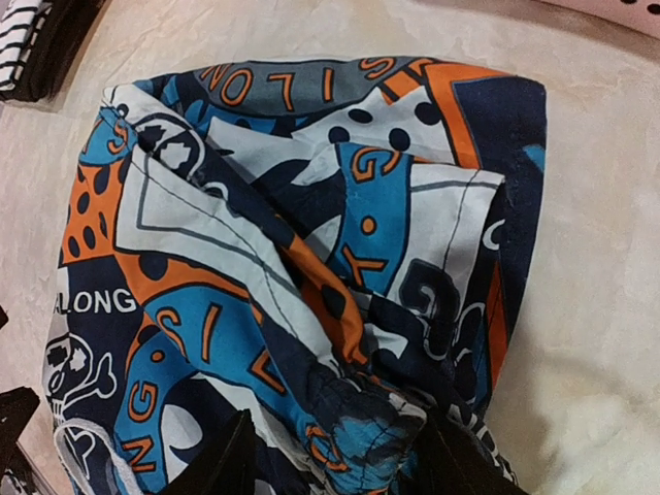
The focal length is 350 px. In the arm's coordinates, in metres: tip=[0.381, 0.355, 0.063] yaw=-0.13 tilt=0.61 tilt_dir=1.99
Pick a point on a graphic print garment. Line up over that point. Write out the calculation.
Graphic print garment: pixel (292, 252)
Where the gripper would land: (335, 427)
Offset right in the picture: about -0.016 m
Offset up in the picture: about 0.052 m
Picture right, in the arm's axes = (cos(yaw), sin(yaw)) = (cos(-0.13), sin(-0.13)) = (0.992, -0.130)
Picture up, in the arm's axes = (-sin(yaw), cos(yaw)) = (0.130, 0.992)
Move = offset right * picture right + offset up * picture up = -0.016 * (0.992, -0.130) + 0.052 * (0.130, 0.992) = (-0.009, 0.054) m
New position = tip + move = (0.381, 0.355) + (-0.009, 0.054) = (0.372, 0.409) m
Length of the move = sqrt((-0.009)^2 + 0.054^2) = 0.055 m
Lined up to begin with (within 0.02 m)? 0.055 >= 0.02, so no
